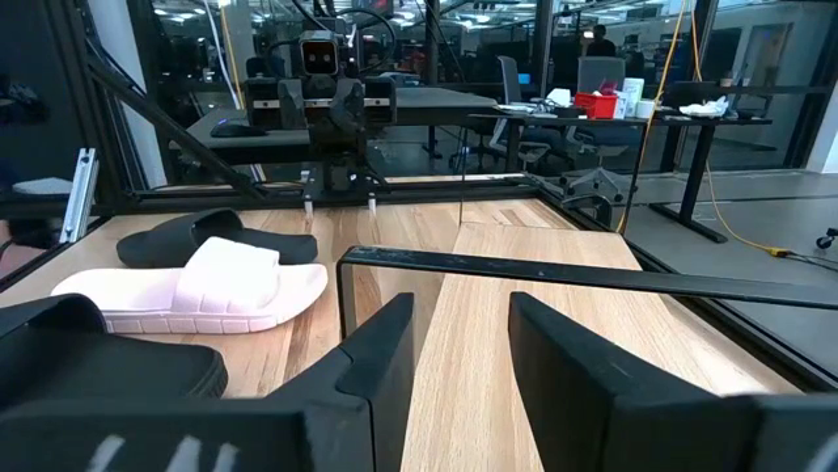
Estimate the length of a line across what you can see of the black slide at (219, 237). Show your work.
True size: about 23.1 cm
Endpoints: (120, 240), (309, 235)
Apparent size = sqrt((309 - 120)^2 + (240 - 235)^2) = 189 px
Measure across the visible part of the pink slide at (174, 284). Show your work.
True size: about 25.1 cm
Endpoints: (59, 283), (325, 287)
Apparent size = sqrt((325 - 59)^2 + (287 - 283)^2) = 266 px
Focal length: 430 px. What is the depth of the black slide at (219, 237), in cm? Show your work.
Distance from the camera = focal length * true size / apparent size = 430 * 23.1 / 189 = 52.6 cm
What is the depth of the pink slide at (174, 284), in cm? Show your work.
Distance from the camera = focal length * true size / apparent size = 430 * 25.1 / 266 = 40.6 cm
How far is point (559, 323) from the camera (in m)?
0.086
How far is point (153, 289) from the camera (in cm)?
41.0
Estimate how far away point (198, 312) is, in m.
0.380
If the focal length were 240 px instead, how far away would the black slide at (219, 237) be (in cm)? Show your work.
Distance from the camera = focal length * true size / apparent size = 240 * 23.1 / 189 = 29.3 cm
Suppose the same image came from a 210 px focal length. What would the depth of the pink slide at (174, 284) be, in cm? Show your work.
Distance from the camera = focal length * true size / apparent size = 210 * 25.1 / 266 = 19.8 cm
